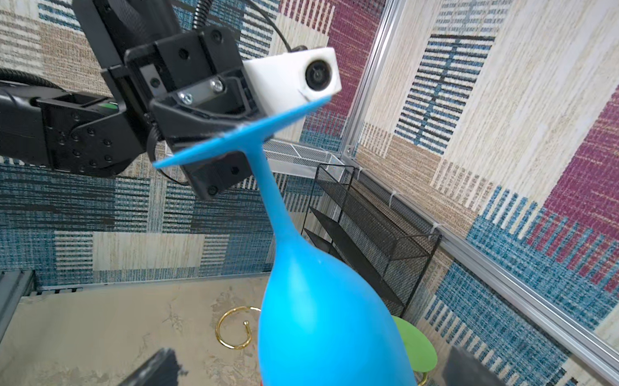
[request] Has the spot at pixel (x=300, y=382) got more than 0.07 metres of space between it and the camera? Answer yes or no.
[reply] yes
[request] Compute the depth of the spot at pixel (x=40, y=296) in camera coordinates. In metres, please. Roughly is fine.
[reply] 0.59 metres
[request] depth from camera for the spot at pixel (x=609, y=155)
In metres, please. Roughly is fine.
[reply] 0.38 metres
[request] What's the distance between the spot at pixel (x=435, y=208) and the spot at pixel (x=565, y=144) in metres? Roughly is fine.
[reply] 0.24 metres
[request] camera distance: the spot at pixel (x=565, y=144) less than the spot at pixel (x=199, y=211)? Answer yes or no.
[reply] yes
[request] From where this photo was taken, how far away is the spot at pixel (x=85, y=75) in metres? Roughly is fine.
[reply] 0.54 metres
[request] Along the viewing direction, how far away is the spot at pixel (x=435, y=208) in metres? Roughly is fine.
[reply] 0.60 metres
